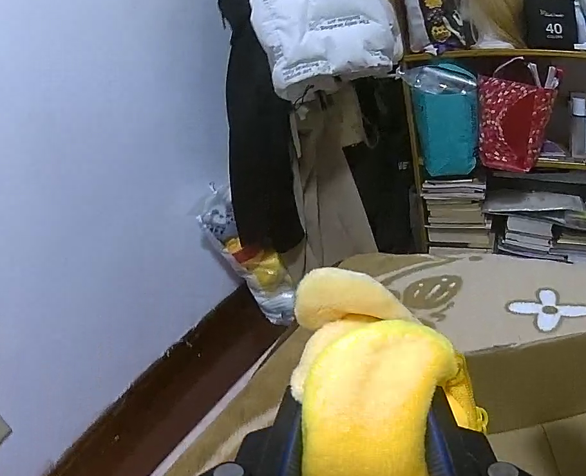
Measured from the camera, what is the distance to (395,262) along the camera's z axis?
64.3cm

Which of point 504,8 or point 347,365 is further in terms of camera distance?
point 504,8

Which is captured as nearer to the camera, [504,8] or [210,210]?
[504,8]

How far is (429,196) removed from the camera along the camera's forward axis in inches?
44.03

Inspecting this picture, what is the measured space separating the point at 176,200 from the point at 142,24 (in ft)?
1.834

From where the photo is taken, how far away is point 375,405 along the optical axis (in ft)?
0.295

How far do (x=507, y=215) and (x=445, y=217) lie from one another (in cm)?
18.9

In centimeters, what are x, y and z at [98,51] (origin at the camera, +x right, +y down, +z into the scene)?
(-55.1, -52.2, 91.2)

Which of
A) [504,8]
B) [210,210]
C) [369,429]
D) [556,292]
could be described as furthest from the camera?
[210,210]

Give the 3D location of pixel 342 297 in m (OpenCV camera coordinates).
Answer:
(0.015, 0.018, 0.118)

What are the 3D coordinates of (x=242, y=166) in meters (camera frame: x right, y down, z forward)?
(-0.143, -0.199, 1.089)

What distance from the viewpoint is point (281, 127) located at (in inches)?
41.12

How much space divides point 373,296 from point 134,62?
45.04 inches

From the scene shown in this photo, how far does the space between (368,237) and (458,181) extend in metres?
0.319

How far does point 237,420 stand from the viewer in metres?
0.405

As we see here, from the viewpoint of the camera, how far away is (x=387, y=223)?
4.040ft

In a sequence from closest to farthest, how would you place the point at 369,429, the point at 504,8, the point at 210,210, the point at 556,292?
the point at 369,429 < the point at 556,292 < the point at 504,8 < the point at 210,210

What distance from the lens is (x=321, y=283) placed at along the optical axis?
4.68 inches

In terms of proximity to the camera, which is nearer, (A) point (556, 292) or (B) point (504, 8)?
(A) point (556, 292)

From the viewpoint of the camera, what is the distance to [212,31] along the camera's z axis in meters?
1.189

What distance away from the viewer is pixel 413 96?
3.363ft

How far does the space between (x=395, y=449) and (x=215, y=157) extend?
1.243 metres

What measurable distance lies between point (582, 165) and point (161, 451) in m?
1.417
